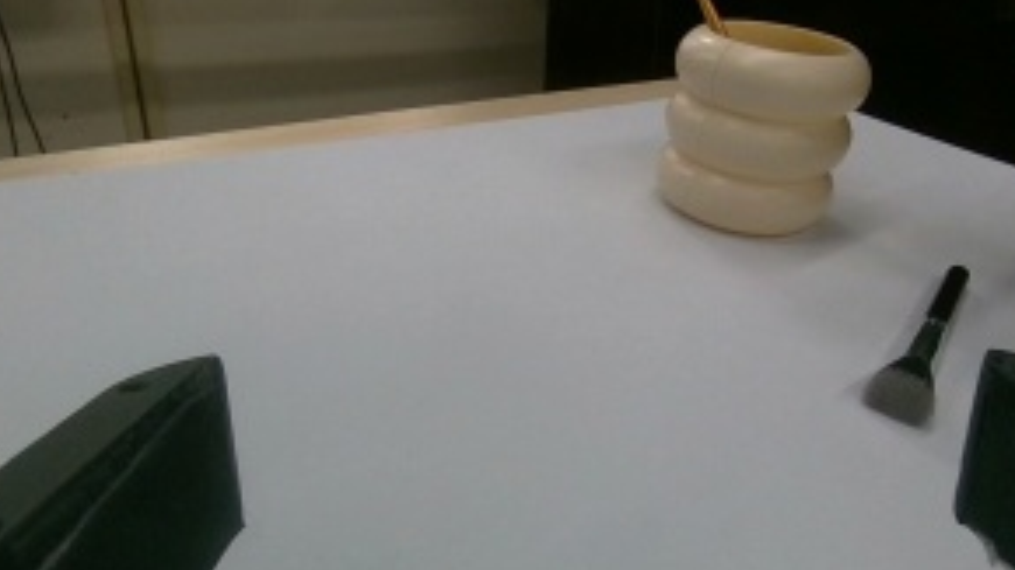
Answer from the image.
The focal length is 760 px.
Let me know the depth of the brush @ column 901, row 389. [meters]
approx. 0.289 meters
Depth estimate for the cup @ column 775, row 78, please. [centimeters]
approx. 37.2 centimeters
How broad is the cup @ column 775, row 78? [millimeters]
approx. 98 millimeters
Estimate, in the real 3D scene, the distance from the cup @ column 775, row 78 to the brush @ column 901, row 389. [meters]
approx. 0.170 meters
